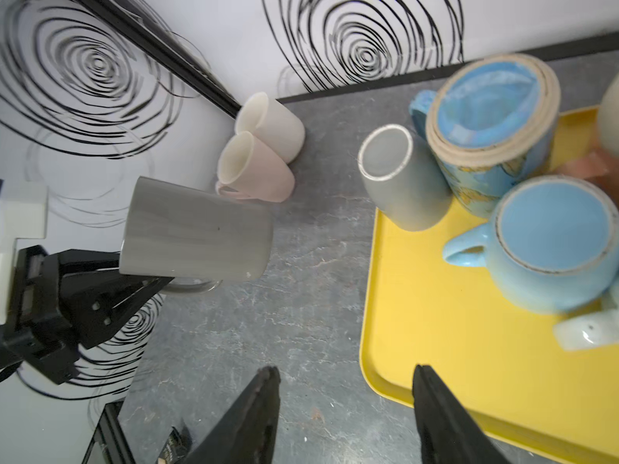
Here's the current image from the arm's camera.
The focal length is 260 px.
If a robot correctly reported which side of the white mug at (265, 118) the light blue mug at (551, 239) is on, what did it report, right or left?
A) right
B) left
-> A
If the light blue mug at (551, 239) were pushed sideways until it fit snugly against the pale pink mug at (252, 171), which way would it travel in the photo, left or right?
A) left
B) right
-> A
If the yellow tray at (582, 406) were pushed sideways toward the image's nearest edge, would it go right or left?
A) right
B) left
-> A
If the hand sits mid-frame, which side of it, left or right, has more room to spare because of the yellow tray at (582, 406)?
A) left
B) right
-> A
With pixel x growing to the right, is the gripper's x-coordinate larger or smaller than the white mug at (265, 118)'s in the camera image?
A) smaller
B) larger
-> B
